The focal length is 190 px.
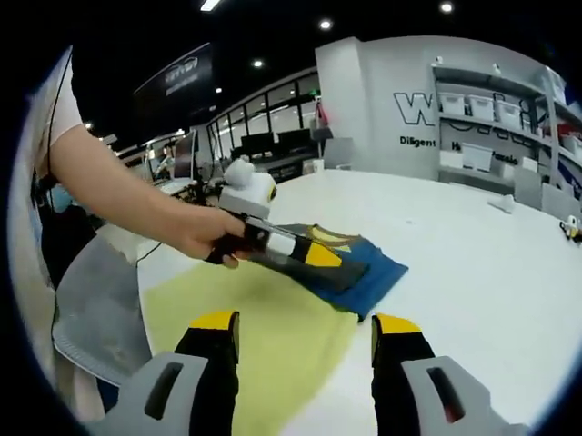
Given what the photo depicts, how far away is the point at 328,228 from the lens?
1.587 feet

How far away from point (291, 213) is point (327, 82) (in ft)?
8.792

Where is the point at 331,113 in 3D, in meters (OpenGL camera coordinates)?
(0.433, 1.670, -2.421)

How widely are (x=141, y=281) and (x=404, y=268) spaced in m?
0.587

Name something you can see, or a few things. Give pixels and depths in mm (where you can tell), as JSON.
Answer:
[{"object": "bare white worktop", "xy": [473, 254]}, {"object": "garment", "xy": [380, 274], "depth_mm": 299}, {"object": "yellow template", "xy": [264, 318], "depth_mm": 253}]

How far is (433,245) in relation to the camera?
35.0 centimetres

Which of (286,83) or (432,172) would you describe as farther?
(286,83)

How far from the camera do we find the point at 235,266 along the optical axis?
0.857 ft

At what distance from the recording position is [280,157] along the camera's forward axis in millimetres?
2576

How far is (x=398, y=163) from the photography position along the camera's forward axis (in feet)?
7.620

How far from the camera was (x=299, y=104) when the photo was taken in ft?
11.489

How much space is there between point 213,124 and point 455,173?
6816mm

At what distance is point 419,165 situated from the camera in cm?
213.1

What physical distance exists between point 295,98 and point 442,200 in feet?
13.218

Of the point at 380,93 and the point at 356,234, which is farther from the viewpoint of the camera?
the point at 380,93

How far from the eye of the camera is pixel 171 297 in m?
0.297

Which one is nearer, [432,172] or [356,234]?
[356,234]

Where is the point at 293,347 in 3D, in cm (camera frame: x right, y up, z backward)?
(-1.0, -14.8, -20.6)
